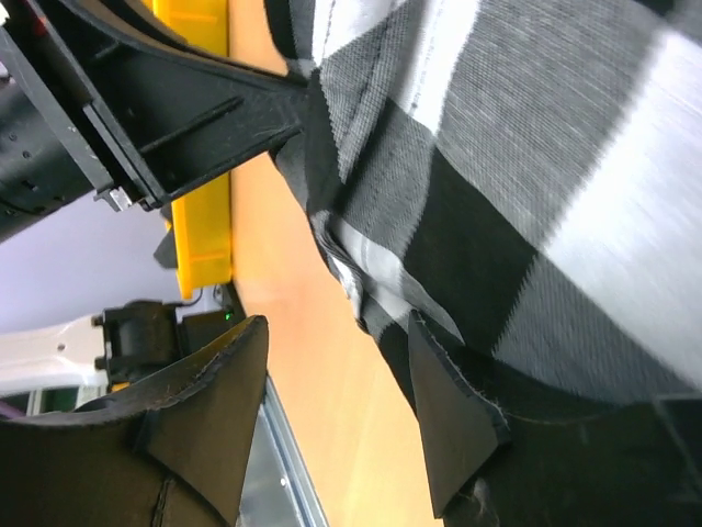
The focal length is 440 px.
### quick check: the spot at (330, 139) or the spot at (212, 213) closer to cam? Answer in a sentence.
The spot at (330, 139) is the nearer one.

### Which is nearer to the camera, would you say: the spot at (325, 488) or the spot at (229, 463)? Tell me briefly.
The spot at (229, 463), I think.

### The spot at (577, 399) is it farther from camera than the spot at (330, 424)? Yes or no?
No

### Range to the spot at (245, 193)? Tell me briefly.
Depth: 410 mm.

